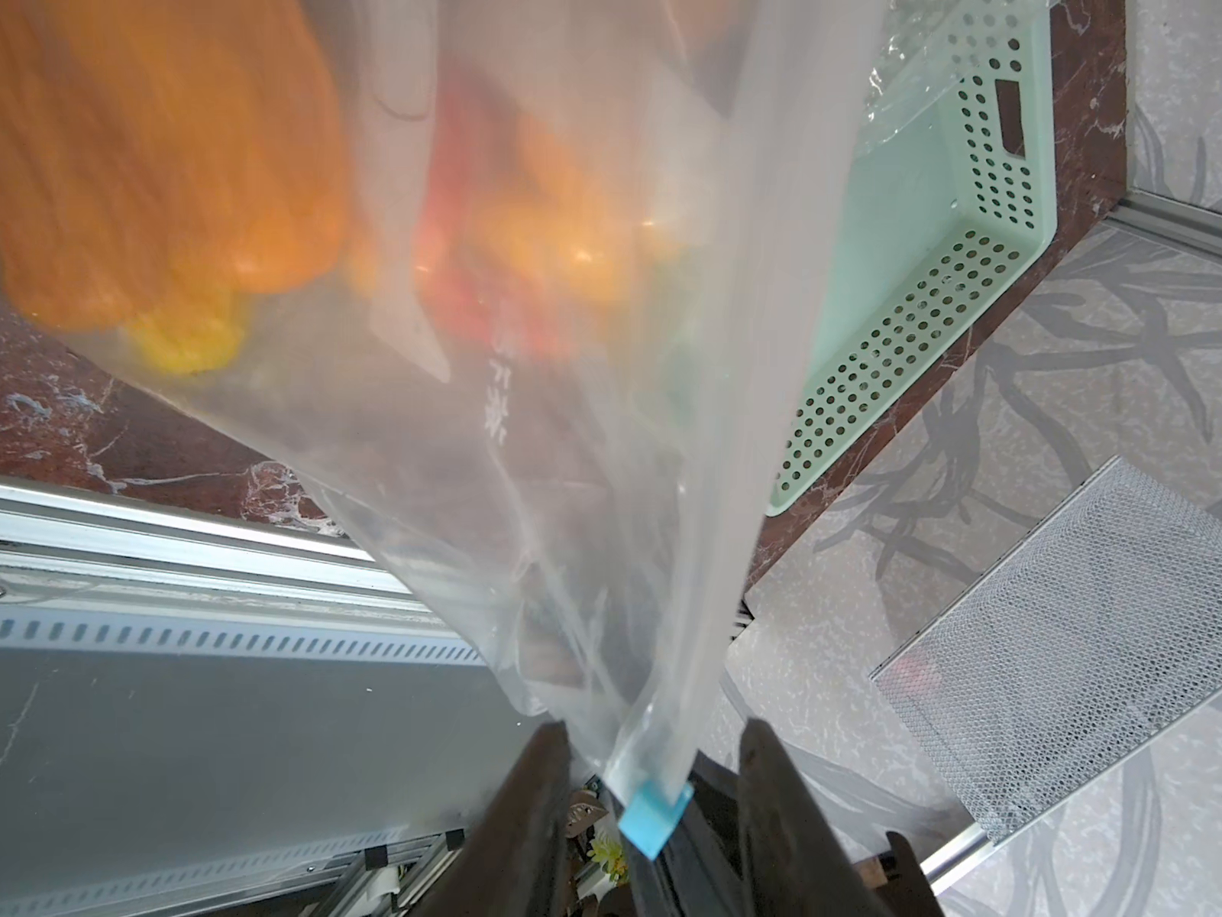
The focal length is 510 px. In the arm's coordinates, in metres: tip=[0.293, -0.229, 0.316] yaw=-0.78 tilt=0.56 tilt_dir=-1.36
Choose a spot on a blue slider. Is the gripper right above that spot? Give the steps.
Blue slider: at (652, 823)
Where the gripper would land: (402, 203)
Error right in the picture ≈ -0.003 m
Error up in the picture ≈ -0.020 m
Picture right, in the arm's axes = (cos(yaw), sin(yaw)) = (cos(-0.78), sin(-0.78)) = (0.711, -0.703)
Picture up, in the arm's axes = (-sin(yaw), cos(yaw)) = (0.703, 0.711)
Move = error right × picture right + error up × picture up = -0.003 × (0.711, -0.703) + (-0.020) × (0.703, 0.711) = (-0.016, -0.012) m
Target = tip + move = (0.293, -0.229) + (-0.016, -0.012) = (0.277, -0.241) m
Length of the move = √((-0.016)² + (-0.012)²) = 0.02000 m
Lined up (within 0.02 m)? 0.02000 ≥ 0.02, so no
